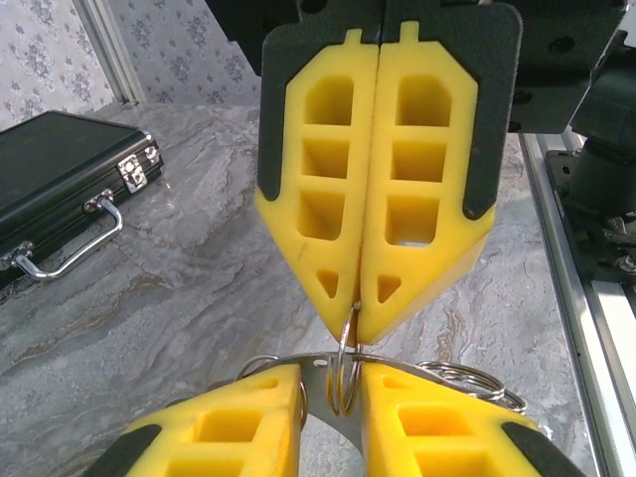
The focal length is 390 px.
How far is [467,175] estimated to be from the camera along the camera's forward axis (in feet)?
0.246

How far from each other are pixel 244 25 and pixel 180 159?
0.465 m

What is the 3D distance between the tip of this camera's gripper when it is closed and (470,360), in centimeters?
21.6

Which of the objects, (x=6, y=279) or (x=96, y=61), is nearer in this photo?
(x=6, y=279)

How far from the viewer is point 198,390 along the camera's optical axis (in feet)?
0.906

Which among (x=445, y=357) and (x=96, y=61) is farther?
(x=96, y=61)

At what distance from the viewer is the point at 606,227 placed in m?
0.349

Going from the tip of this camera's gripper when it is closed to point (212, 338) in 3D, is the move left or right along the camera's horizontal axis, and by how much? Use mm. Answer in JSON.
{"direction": "left", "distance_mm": 89}

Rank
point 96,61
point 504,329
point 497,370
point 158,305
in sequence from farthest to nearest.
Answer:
1. point 96,61
2. point 158,305
3. point 504,329
4. point 497,370

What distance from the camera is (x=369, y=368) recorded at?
0.085 meters

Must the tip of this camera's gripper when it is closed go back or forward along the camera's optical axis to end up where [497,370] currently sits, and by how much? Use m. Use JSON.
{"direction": "forward", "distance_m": 0.174}

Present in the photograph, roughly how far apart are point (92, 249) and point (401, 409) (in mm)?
414

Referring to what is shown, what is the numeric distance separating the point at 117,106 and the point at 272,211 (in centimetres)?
75.2

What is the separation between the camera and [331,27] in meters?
0.083

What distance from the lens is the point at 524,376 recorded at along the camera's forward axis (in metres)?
0.263

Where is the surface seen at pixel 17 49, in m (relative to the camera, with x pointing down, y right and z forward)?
(-0.290, -0.467, 0.591)

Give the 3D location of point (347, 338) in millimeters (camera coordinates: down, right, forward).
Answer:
(21, 5, 83)

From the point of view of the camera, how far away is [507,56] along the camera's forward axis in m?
0.073

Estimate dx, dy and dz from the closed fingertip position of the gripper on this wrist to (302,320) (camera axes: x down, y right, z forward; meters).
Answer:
(0.030, -0.018, 0.221)

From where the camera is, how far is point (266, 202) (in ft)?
0.289

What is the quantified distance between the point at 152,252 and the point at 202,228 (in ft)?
0.182

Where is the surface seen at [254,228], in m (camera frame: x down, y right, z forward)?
(-0.012, -0.071, 0.408)

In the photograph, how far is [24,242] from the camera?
36.7 centimetres

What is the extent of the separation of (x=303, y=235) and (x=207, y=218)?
363 mm

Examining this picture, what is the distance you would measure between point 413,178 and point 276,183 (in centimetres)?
3.1

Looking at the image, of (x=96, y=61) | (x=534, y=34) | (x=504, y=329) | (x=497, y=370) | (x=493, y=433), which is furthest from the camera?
(x=96, y=61)

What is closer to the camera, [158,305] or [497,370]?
[497,370]
